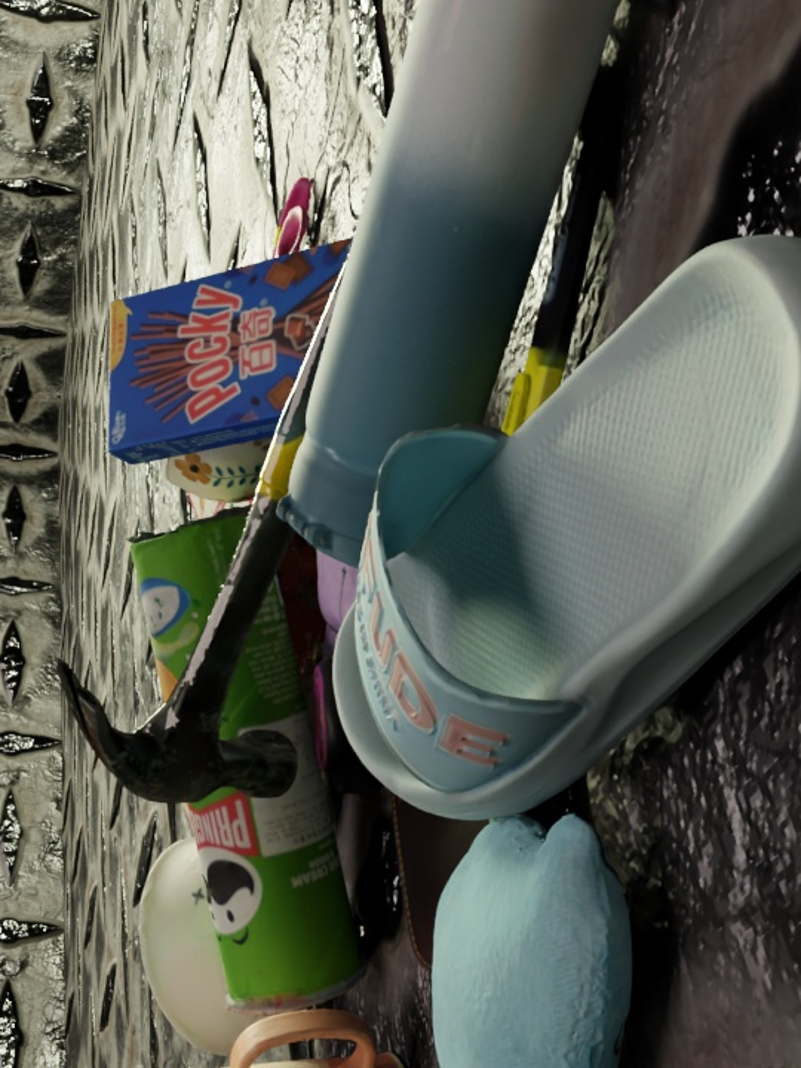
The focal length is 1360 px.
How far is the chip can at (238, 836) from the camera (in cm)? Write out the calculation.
Edge pixels: (193, 521), (303, 1007)
Physical size parallel to the image plane ≈ 24.3 cm
Size in pixels = √((303 − 193)² + (1007 − 521)²) = 498 px
Depth = focal length × physical size / size in pixels = 1360 × 24.3 / 498 = 66.4 cm
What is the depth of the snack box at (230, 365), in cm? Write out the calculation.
Edge pixels: (108, 450), (350, 240)
Physical size parallel to the image plane ≈ 15.8 cm
Size in pixels = √((350 − 108)² + (450 − 240)²) = 320 px
Depth = focal length × physical size / size in pixels = 1360 × 15.8 / 320 = 67.2 cm
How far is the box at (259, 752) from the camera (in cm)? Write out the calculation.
Edge pixels: (261, 497), (267, 798)
Physical size parallel to the image plane ≈ 16.6 cm
Size in pixels = √((267 − 261)² + (798 − 497)²) = 301 px
Depth = focal length × physical size / size in pixels = 1360 × 16.6 / 301 = 75.0 cm
